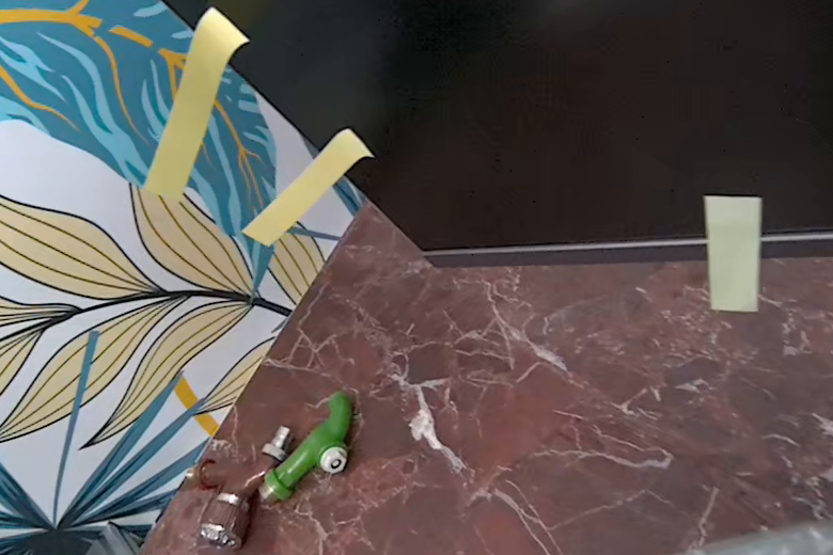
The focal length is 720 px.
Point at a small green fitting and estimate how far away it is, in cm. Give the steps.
Location: (318, 454)
Opposite edges: (281, 501), (352, 413)
Span in pixels = sqrt((352 - 281)^2 + (501 - 413)^2) = 113 px
True span ≈ 9.3 cm
Distance = focal length * true span / span in pixels = 720 * 9.3 / 113 = 59.3 cm
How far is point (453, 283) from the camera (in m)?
0.644
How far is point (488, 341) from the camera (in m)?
0.588
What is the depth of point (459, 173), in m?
0.333
